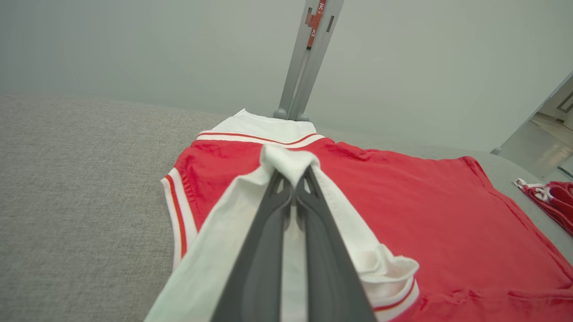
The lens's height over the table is 15 centimeters.
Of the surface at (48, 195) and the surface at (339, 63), the surface at (339, 63) is higher.
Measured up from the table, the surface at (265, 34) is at 6 centimeters.
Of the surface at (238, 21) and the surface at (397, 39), the surface at (238, 21) is lower.
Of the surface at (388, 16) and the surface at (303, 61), the surface at (303, 61) is lower.
